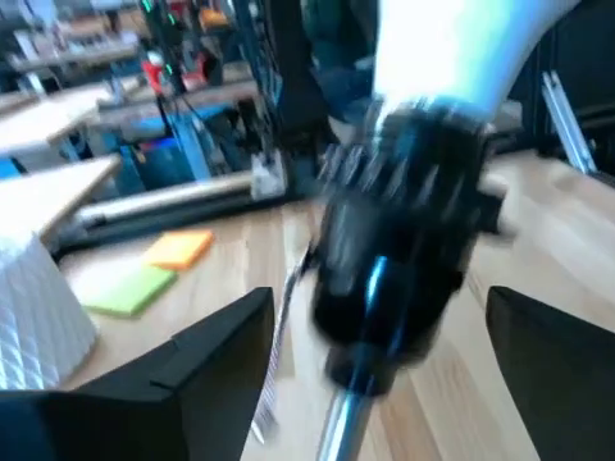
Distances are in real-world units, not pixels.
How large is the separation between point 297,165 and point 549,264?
356mm

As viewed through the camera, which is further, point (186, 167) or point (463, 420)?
point (186, 167)

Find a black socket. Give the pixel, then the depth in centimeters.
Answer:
[399, 256], 10.3 centimeters

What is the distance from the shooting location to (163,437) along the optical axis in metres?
0.056

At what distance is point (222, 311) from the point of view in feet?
0.296

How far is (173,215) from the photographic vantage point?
2.073ft

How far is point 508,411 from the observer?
0.859 feet

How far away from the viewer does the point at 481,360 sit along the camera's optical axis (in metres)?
0.302

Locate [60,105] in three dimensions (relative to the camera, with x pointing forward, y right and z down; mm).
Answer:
(2666, -1485, -758)

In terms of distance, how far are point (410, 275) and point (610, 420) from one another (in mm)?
52

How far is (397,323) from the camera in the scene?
0.104 meters

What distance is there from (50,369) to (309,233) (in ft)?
0.972

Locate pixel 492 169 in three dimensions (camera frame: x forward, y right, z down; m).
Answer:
(0.585, 0.272, -0.089)

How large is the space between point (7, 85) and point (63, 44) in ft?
2.415

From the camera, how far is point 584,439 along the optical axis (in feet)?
0.214

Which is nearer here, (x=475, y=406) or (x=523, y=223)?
(x=475, y=406)

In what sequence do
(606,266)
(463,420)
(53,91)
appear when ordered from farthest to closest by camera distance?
(53,91), (606,266), (463,420)

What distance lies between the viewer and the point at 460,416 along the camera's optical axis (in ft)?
0.878
